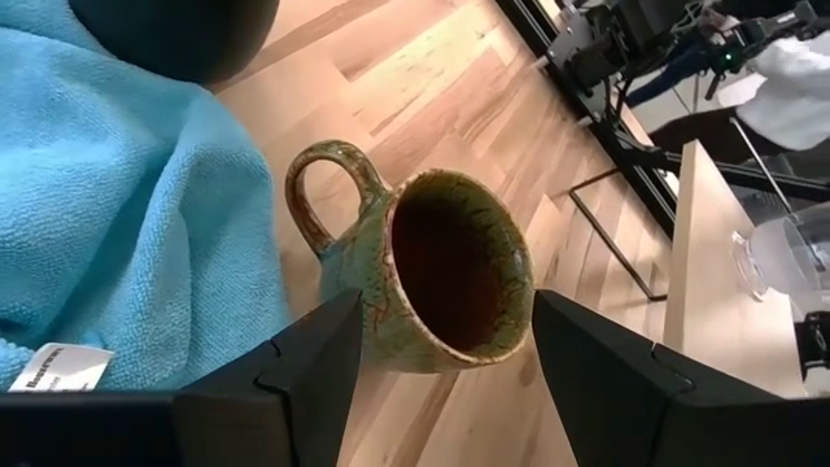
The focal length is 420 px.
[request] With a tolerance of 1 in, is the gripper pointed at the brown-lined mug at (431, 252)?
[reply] no
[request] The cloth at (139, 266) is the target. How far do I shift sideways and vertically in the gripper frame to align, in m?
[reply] left: 0.136 m; down: 0.021 m
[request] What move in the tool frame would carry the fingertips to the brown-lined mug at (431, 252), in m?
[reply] left: 0.002 m; down: 0.047 m; forward: 0.157 m
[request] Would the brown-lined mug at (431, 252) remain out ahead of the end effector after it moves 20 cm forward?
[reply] no
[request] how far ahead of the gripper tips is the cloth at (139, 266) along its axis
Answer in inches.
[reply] about 3.0 in
